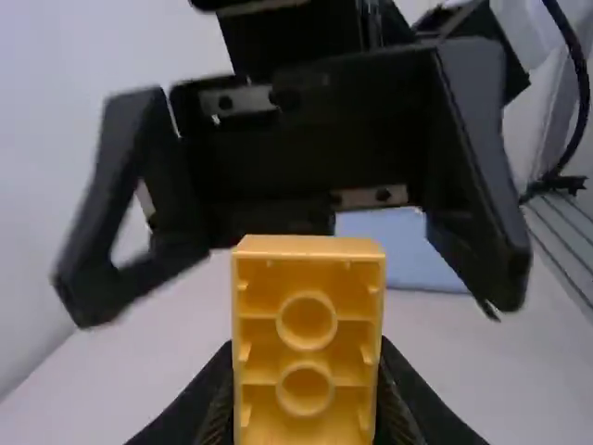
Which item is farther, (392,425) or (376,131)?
(376,131)

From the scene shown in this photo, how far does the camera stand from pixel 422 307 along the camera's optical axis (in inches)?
19.97

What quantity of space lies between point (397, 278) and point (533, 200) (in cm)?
42.0

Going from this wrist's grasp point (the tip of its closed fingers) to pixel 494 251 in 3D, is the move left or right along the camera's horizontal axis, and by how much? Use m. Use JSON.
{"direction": "right", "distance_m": 0.034}

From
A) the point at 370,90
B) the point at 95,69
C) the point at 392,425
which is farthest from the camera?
the point at 95,69

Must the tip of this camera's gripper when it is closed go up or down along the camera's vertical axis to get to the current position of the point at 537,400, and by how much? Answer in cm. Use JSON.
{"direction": "down", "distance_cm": 14.5}

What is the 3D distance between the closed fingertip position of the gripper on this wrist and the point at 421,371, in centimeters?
36.4

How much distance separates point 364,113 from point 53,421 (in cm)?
44.2

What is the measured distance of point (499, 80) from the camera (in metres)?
0.095

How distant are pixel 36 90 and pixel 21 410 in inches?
14.70

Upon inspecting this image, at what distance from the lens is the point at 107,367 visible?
431 millimetres

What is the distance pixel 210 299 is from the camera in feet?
1.784

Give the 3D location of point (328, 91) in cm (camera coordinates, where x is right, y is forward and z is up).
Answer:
(0.8, 12.3, 4.6)

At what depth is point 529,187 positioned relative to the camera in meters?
0.825

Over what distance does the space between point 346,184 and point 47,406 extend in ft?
1.429

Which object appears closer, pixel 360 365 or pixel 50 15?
pixel 360 365

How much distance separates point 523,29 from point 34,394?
1.818 ft

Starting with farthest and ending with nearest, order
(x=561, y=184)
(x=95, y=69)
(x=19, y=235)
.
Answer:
(x=561, y=184) > (x=95, y=69) > (x=19, y=235)

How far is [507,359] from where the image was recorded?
418 millimetres

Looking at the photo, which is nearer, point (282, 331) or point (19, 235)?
point (282, 331)

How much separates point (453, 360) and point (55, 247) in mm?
528

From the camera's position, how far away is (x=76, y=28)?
494 mm

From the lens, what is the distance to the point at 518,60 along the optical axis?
0.199m

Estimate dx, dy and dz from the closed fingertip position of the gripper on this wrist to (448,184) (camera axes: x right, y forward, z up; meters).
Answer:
(0.042, 0.012, 0.047)

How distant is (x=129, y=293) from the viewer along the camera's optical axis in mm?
90

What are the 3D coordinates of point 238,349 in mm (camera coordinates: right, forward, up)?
(-14, 76, -26)

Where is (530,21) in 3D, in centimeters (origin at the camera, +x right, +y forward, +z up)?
(12.3, 19.4, 11.1)
